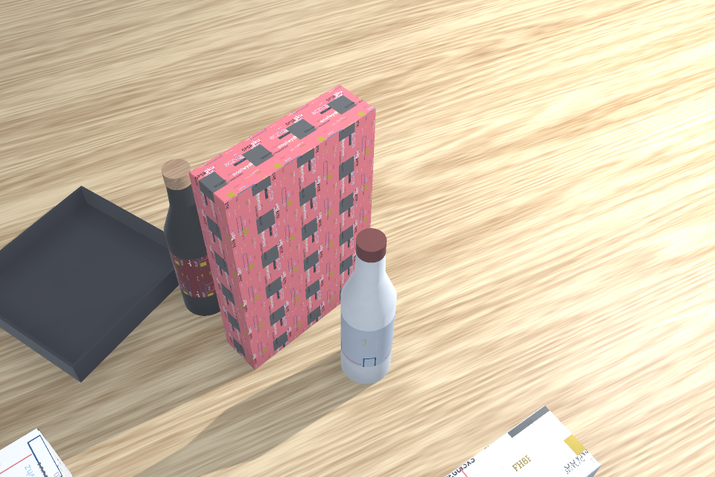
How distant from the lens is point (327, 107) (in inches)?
28.55

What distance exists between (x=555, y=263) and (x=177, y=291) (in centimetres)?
50.8

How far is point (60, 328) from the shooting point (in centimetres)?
89.4

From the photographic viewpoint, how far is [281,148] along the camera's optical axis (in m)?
0.685

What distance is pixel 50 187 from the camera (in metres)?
1.054

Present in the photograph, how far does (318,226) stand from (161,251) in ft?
0.983

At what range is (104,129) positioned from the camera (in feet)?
3.732

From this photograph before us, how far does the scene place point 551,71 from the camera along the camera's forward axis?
1253 mm

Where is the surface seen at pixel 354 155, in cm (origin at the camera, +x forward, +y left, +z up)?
(74.7, 0.3, 8.6)

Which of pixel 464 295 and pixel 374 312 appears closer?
pixel 374 312

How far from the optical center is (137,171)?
1.077 metres

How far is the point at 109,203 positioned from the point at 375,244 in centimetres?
46.8

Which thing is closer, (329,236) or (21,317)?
(329,236)

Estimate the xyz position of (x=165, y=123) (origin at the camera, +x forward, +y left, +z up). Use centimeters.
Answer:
(114.9, 30.7, 18.4)

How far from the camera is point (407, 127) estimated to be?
3.777 ft

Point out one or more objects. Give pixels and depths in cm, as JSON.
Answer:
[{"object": "bottle", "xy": [368, 311], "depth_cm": 74.4}, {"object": "tray", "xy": [83, 281], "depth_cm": 94.1}]

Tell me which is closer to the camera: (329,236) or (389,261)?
(329,236)

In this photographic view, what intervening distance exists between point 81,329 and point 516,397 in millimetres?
538
